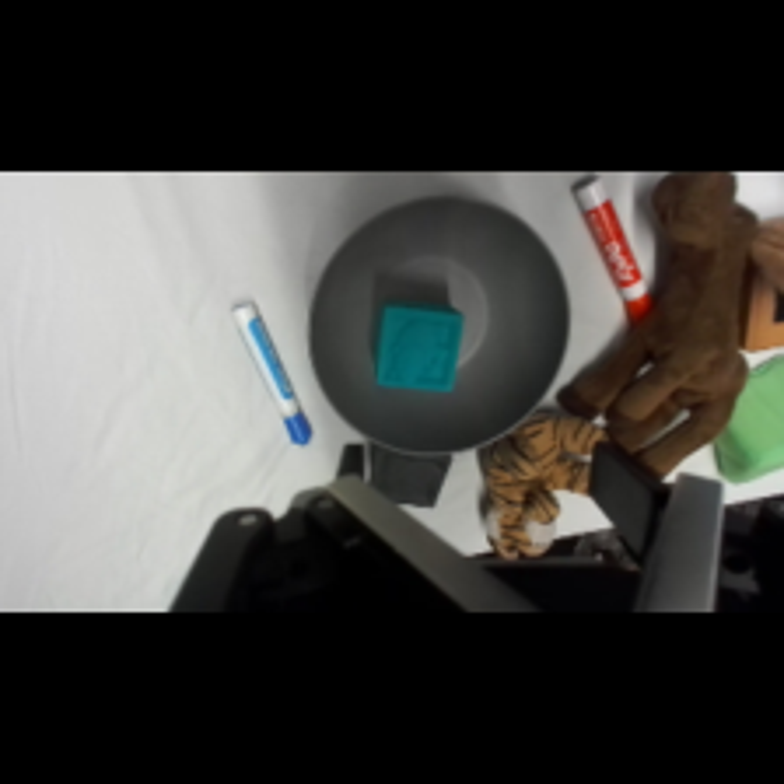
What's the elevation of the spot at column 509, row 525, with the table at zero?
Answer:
~47mm
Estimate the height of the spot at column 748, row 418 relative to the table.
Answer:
~20mm
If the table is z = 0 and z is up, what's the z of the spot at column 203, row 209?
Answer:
~0mm
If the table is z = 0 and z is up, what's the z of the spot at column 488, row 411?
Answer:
~38mm
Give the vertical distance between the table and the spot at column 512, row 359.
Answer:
~23mm
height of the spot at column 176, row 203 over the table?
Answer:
~0mm
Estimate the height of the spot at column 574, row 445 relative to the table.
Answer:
~32mm
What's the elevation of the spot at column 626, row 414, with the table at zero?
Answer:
~30mm
